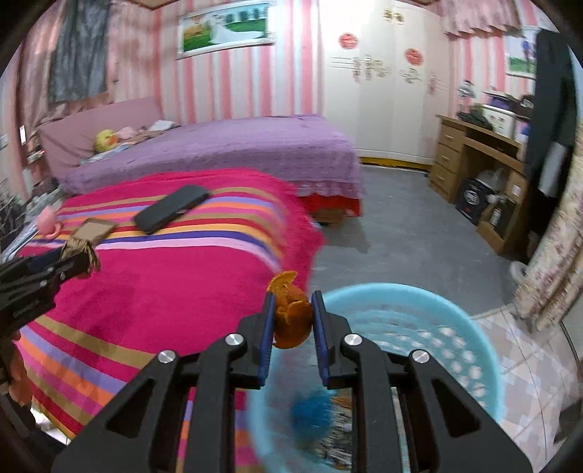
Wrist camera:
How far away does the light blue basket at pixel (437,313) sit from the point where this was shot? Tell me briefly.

Close to 21cm.

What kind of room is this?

Bedroom

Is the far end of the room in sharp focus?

No, the background looks soft and slightly blurred.

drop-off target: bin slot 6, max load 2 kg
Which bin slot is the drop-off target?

The drop-off target is bin slot 6.

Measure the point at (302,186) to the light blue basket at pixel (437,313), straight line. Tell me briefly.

approx 91cm

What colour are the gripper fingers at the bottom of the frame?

Black

